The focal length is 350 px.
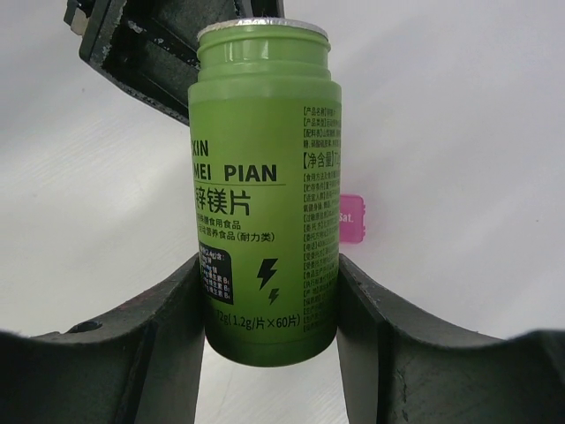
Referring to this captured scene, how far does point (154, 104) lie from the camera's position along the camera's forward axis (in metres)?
0.141

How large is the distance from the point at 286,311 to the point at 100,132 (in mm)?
317

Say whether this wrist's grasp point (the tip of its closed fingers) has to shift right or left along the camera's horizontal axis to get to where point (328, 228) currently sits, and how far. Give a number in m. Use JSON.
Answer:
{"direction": "right", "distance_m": 0.018}

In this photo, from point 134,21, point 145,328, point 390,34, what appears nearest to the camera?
point 145,328

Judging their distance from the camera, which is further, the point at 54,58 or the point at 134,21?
the point at 54,58

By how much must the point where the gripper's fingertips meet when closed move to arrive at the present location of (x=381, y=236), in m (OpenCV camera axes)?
(0.089, -0.002, 0.148)

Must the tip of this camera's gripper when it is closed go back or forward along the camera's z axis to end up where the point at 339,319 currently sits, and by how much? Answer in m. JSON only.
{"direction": "back", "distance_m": 0.020}

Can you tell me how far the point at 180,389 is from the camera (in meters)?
0.098

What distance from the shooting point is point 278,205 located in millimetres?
99

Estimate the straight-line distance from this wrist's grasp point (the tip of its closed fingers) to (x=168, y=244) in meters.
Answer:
0.183

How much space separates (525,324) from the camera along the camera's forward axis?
27.0 centimetres

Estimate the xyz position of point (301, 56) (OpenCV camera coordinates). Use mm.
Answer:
(5, -44, 95)

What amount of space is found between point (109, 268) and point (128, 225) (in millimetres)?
40

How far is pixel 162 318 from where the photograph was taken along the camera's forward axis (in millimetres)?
83

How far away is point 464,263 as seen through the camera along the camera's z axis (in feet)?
0.939

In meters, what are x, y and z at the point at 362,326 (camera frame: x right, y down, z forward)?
(0.022, 0.031, 0.095)

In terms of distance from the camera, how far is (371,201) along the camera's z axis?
306 mm

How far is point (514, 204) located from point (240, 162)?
295mm

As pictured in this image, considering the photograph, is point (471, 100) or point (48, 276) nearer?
point (48, 276)

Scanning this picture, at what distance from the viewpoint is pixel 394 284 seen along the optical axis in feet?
0.933

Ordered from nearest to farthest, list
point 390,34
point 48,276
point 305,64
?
point 305,64 → point 48,276 → point 390,34

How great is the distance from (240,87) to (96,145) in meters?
0.301

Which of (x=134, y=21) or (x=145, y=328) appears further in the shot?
(x=134, y=21)

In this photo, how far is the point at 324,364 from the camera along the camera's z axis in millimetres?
269

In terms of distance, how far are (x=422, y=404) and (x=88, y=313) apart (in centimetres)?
30.1

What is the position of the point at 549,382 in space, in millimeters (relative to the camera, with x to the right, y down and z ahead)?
(27, 17, 34)

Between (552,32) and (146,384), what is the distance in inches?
18.42
